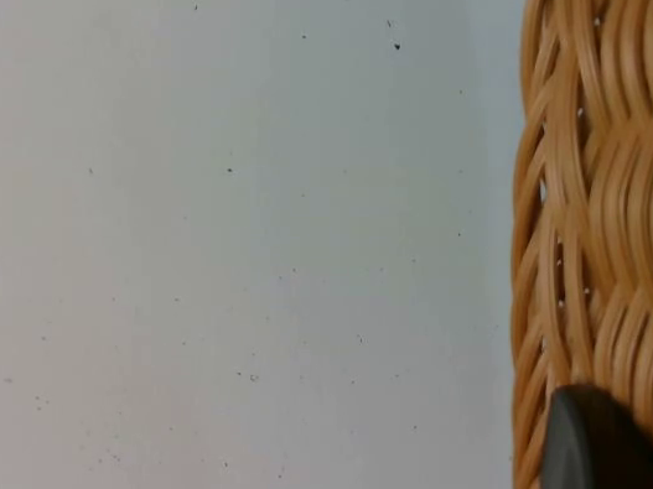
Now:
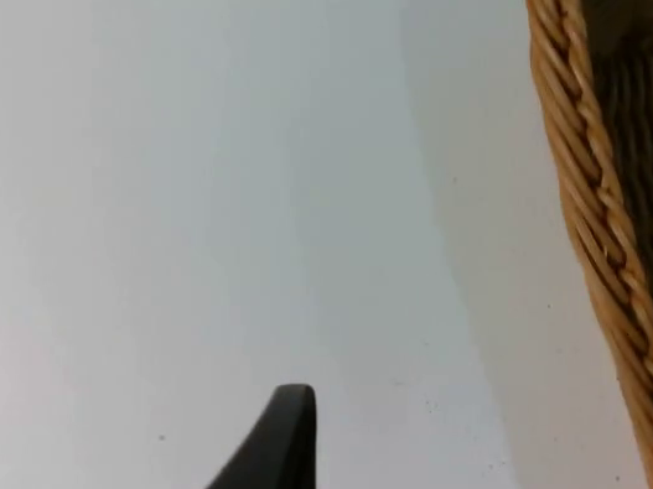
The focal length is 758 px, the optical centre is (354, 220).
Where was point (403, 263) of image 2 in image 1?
[21, 263]
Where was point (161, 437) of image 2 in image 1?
out of view
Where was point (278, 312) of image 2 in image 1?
out of view
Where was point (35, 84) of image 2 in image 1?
out of view
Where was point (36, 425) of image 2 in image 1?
out of view
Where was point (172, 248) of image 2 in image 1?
out of view
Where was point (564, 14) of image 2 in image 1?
moved
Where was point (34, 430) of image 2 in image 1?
out of view
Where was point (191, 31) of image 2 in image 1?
out of view
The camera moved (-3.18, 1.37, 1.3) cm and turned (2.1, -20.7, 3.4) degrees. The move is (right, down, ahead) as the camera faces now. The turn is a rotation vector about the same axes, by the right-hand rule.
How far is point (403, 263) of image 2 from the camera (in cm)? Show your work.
Match in image 1: (21, 263)
Lens distortion: small
Corrected for the turn = (21, 263) rotated by (-2.1, 20.7, -3.4) degrees = (317, 297)
Parallax in x = 317 - 403 = -86 px
Pixels from centre = 317 - 354 = -37 px
Depth = (focal length · move right - pixels from centre · move ahead) / parallax = (758 · (-3.18) - (-37) · 1.3) / (-86) = (-2410.44 - (-48.1)) / (-86) = -2362.34 / (-86) = 27.5 cm
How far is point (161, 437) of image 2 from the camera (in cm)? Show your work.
Match in image 1: out of view, so can't triangulate
Depth by eye ≈ 27.3 cm
